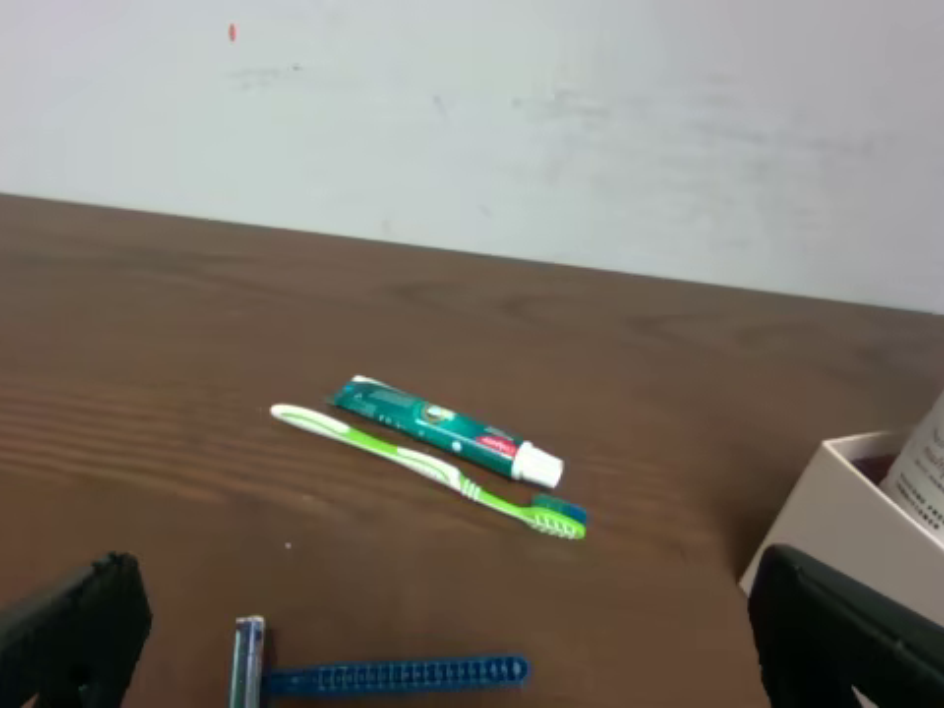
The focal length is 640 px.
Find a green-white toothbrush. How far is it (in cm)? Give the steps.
Pixel: (553, 518)
Endpoints: (273, 416), (584, 528)
Span in the image = √((584 - 273)² + (528 - 416)²) = 331 px
Physical span ≈ 18.3 cm
Distance = focal length · physical span / span in the image = 640 · 18.3 / 331 = 35.4 cm
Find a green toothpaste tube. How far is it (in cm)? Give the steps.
Pixel: (471, 439)
Endpoints: (344, 388), (559, 476)
Span in the image = √((559 - 344)² + (476 - 388)²) = 232 px
Physical span ≈ 13.9 cm
Distance = focal length · physical span / span in the image = 640 · 13.9 / 232 = 38.3 cm
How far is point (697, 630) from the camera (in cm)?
28.5
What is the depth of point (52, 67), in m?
0.55
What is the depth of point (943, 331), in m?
0.59
